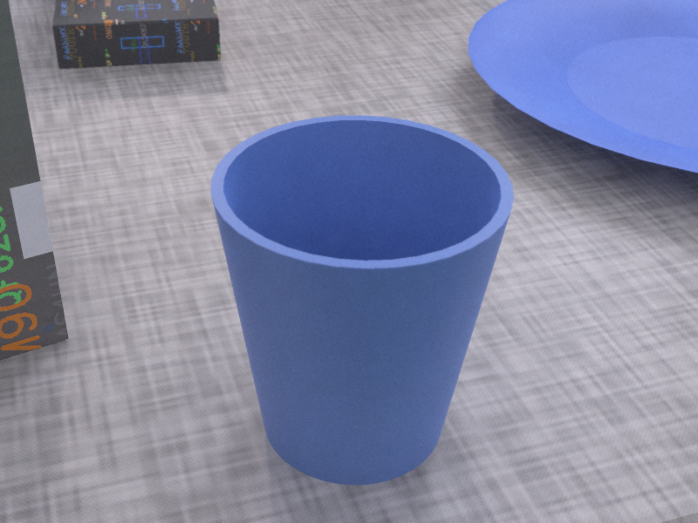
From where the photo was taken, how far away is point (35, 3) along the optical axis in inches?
21.66

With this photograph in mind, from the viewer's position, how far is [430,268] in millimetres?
209

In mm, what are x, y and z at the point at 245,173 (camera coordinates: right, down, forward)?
(-27, -23, 249)

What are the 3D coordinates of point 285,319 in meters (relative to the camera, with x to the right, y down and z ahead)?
(-0.015, 0.013, 0.222)

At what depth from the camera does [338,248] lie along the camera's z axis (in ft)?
0.916

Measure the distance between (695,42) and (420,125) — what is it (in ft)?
1.035

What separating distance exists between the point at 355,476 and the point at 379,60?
0.946 ft

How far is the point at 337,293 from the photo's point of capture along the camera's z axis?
211 millimetres

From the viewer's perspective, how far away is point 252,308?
23.0 cm

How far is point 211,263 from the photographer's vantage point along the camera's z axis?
1.122 ft

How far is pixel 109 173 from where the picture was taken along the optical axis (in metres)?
0.393

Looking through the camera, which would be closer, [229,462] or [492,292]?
[229,462]

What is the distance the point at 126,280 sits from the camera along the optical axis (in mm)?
332

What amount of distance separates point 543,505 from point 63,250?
191 millimetres

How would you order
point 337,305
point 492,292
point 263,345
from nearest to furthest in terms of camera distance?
point 337,305
point 263,345
point 492,292

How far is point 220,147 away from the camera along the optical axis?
0.413 meters

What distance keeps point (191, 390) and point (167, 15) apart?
9.95 inches

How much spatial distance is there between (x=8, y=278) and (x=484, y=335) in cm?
14.8

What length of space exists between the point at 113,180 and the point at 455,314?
0.206m

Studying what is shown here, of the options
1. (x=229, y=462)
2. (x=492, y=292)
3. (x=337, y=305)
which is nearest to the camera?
(x=337, y=305)

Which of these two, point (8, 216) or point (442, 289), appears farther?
point (8, 216)

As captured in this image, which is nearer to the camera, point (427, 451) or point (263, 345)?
point (263, 345)

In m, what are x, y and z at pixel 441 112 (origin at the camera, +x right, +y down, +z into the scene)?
(0.043, -0.069, 0.447)
